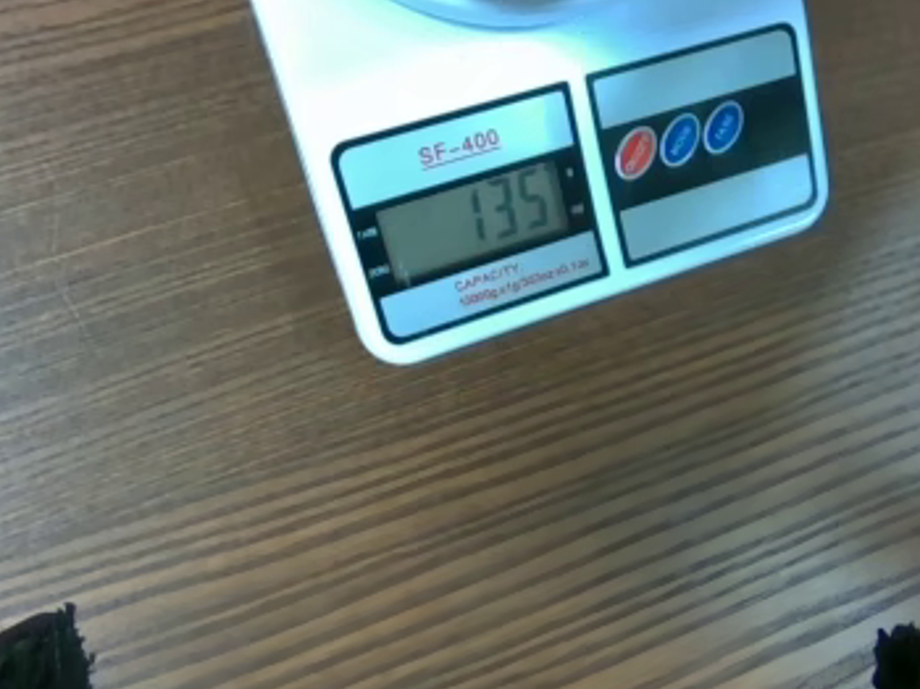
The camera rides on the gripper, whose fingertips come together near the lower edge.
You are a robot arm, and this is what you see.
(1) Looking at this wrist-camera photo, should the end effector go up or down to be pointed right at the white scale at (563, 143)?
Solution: up
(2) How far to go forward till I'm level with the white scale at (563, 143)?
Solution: 16.7 cm
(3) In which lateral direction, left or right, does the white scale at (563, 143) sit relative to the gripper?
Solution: right
